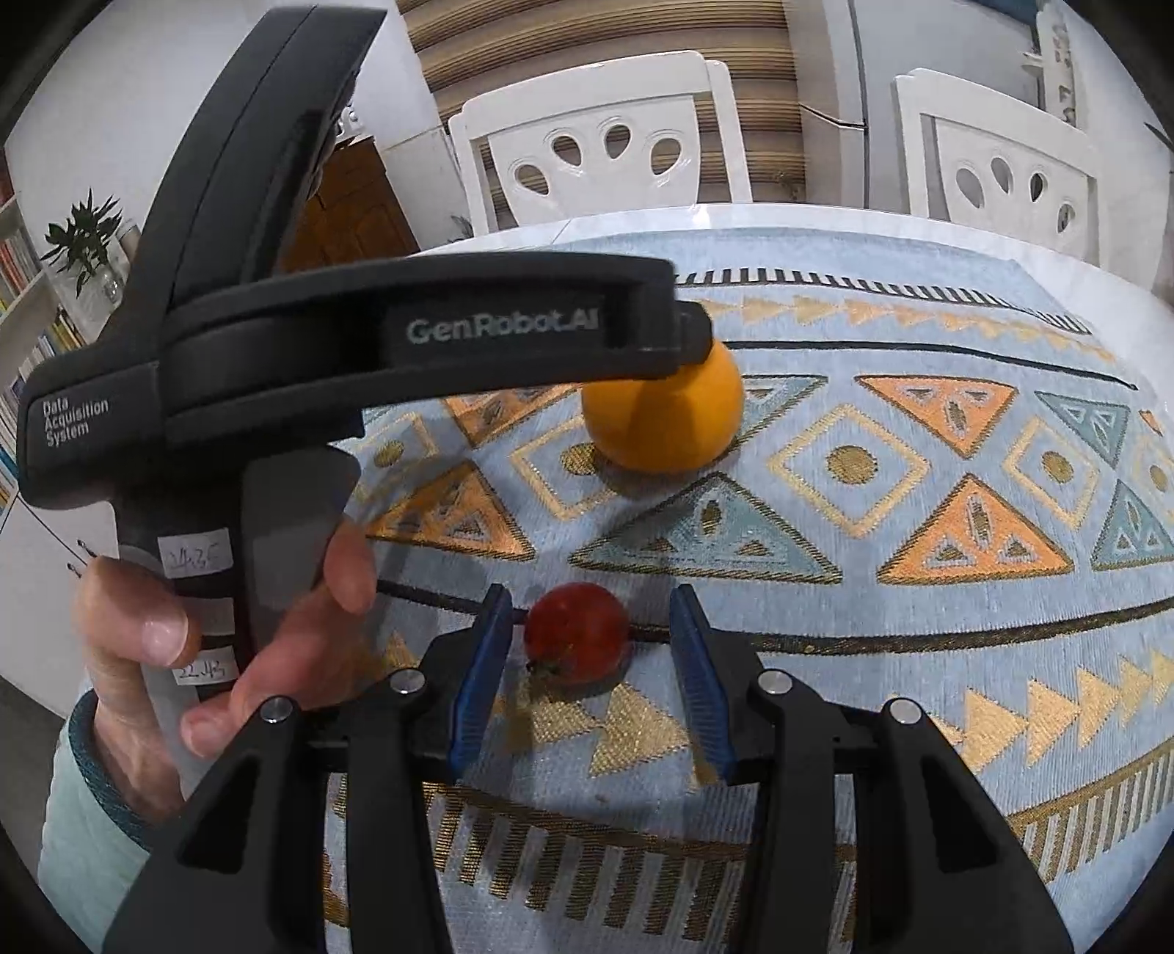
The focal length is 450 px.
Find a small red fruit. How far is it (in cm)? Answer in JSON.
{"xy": [580, 635], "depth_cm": 10.9}
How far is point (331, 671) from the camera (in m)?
0.096
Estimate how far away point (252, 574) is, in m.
0.083
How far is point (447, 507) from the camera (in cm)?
17.6
